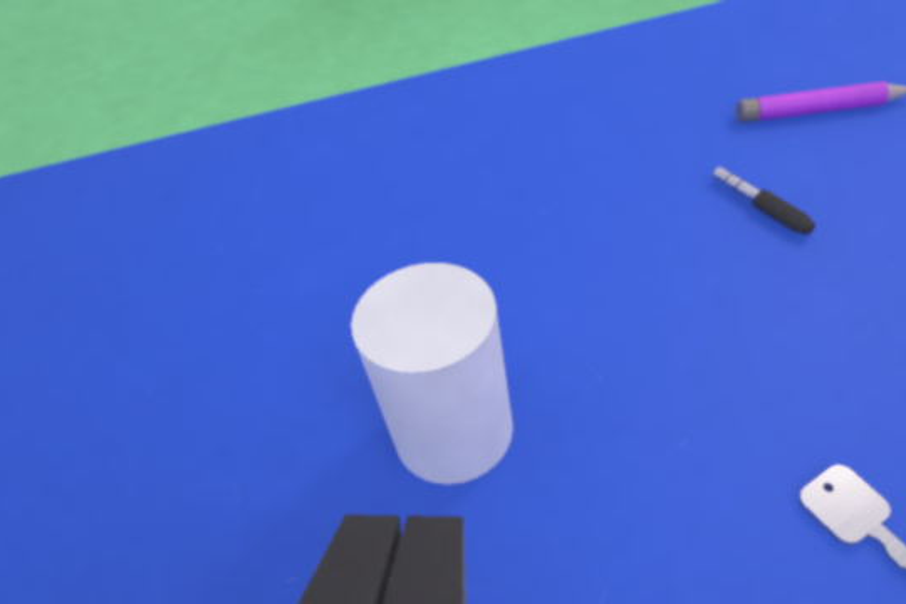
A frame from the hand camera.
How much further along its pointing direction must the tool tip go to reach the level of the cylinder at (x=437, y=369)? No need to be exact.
It's 12 centimetres.
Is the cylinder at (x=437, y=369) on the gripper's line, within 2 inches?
Yes
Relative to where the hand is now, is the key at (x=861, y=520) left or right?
right
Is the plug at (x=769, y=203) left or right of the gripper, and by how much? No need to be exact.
14 centimetres right, more or less.
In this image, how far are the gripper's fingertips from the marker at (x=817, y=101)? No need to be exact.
The fingertips are 40 centimetres from the marker at (x=817, y=101).
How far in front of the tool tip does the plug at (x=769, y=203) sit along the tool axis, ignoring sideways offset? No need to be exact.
27 centimetres.
